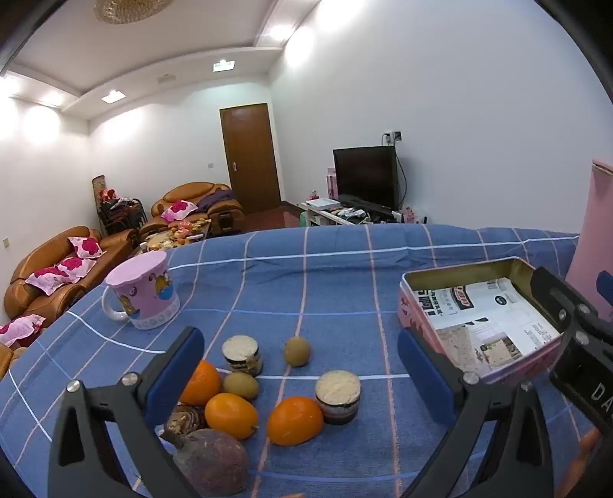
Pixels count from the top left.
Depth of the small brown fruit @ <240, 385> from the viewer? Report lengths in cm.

about 16.4 cm

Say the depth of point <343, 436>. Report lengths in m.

about 0.131 m

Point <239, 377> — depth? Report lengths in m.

about 0.169 m

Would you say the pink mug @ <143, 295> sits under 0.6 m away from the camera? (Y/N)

Y

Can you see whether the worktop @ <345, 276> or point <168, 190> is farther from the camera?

point <168, 190>

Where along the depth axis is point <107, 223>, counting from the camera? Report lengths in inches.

about 114.7 in

